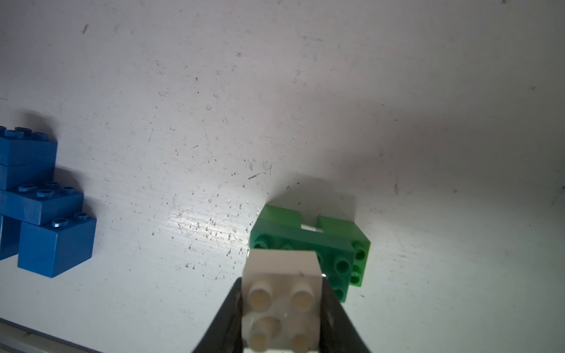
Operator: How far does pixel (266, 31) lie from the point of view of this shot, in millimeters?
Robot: 160 millimeters.
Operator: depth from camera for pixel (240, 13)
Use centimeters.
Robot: 15.9 centimeters.
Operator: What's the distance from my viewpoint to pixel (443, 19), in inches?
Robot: 6.0 inches.
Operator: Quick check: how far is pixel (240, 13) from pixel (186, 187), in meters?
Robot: 0.143 meters.
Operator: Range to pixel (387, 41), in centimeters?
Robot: 15.6 centimeters.
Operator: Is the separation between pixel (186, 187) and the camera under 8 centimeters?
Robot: No.
